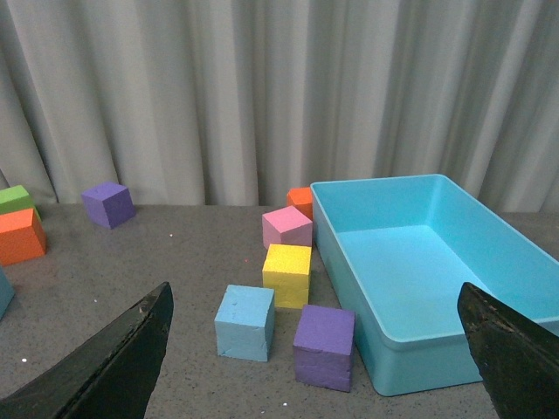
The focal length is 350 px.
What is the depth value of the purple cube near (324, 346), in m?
0.342 m from the camera.
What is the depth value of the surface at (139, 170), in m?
0.697 m from the camera.
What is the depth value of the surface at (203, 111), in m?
0.655 m from the camera.
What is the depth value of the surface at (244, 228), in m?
0.641 m from the camera.
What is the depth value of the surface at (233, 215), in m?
0.682 m from the camera.
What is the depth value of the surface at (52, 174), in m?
0.702 m from the camera.
